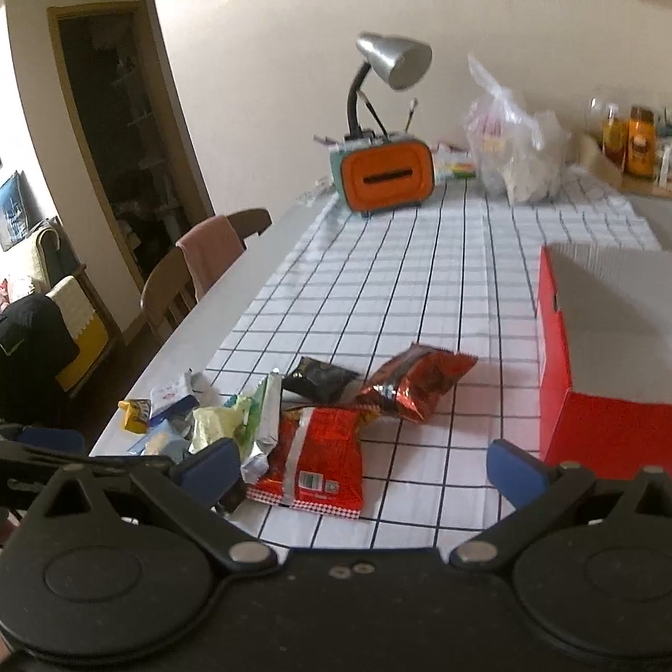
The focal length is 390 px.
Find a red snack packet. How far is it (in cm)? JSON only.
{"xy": [409, 386], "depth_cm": 32.8}
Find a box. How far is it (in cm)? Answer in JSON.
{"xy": [664, 351], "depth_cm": 34.9}
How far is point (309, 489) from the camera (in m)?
0.301
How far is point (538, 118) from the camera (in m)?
0.643
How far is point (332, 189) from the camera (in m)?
0.944
